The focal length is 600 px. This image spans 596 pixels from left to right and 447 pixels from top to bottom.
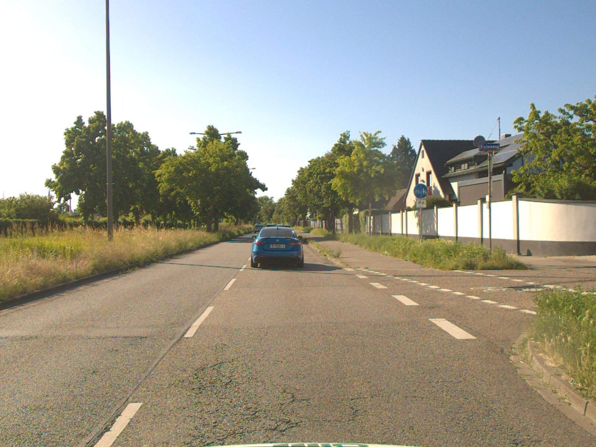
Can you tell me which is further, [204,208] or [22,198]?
[22,198]

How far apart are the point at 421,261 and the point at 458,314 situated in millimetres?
11433

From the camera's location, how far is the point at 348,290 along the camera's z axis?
524 inches

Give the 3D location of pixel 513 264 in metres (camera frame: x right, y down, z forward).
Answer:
(6.20, 1.13, 17.45)

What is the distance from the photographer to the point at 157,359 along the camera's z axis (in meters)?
6.74

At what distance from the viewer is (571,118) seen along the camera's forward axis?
19.7m

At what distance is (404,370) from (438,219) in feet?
94.1

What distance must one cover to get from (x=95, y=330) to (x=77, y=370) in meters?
2.03

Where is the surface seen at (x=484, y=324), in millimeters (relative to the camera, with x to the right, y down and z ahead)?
(2631, 1357, 8561)

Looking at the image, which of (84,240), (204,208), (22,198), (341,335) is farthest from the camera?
(22,198)

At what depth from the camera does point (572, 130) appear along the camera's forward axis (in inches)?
855

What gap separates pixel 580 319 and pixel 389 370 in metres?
2.12

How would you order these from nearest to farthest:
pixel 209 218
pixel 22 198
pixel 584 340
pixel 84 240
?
1. pixel 584 340
2. pixel 84 240
3. pixel 209 218
4. pixel 22 198

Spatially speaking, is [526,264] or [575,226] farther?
[575,226]

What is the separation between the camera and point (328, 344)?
7.43 metres

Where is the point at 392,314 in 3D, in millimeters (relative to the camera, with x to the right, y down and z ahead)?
(1485, 1363, 9451)

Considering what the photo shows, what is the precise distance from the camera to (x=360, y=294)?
12.3m

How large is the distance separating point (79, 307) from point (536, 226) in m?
16.3

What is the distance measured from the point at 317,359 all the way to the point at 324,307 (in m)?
4.02

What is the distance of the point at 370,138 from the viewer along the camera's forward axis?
38581 millimetres

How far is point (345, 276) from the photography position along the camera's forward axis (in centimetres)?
1723

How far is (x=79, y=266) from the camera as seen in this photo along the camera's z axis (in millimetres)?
15700

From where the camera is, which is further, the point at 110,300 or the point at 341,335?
the point at 110,300
